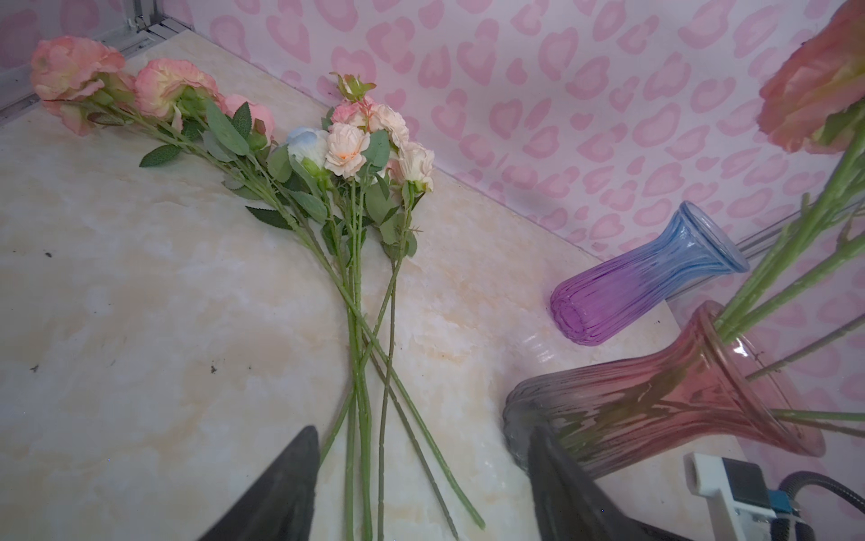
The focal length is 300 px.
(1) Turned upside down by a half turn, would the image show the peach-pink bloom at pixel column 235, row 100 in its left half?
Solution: no
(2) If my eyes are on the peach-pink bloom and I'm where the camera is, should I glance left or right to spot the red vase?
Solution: right
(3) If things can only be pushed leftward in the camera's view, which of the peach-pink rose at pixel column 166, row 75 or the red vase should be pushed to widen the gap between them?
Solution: the peach-pink rose
